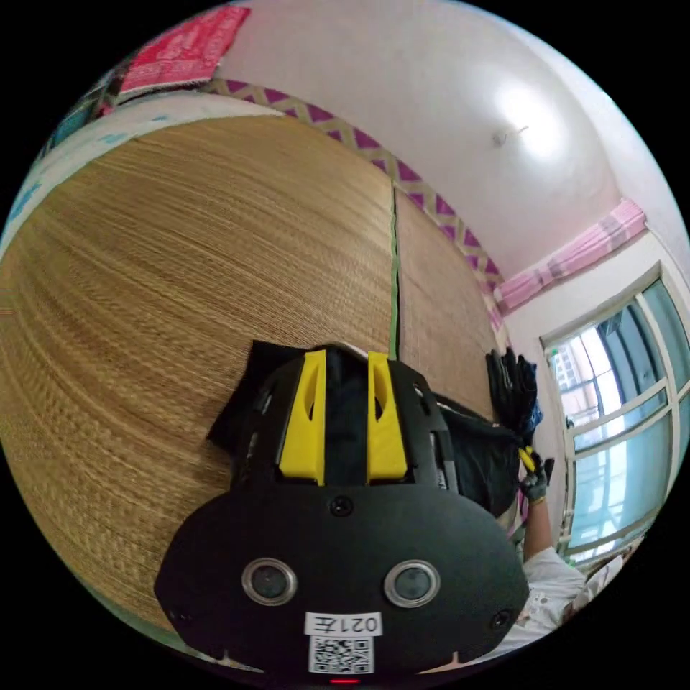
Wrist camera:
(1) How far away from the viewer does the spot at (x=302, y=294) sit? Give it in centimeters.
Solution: About 28.5 cm from the camera.
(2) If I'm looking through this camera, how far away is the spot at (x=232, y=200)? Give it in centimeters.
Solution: The camera is 26.7 cm from the spot at (x=232, y=200).
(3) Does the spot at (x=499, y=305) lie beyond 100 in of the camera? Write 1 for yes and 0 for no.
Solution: 0
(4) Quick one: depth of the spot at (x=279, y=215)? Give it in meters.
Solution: Looks like 0.321 m.
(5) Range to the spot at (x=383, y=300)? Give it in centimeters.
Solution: It's about 40.4 cm away.
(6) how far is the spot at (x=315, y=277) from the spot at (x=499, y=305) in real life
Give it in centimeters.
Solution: My estimate is 209.4 cm.
